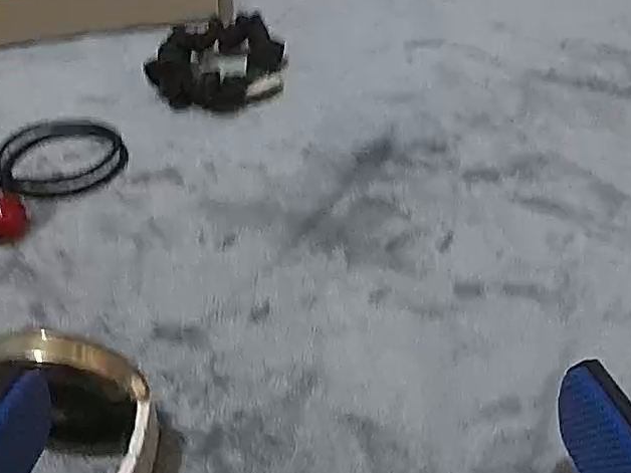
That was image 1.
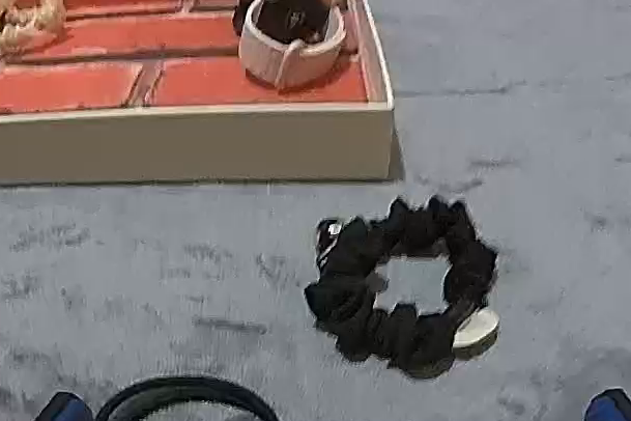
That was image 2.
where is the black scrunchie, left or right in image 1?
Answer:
left
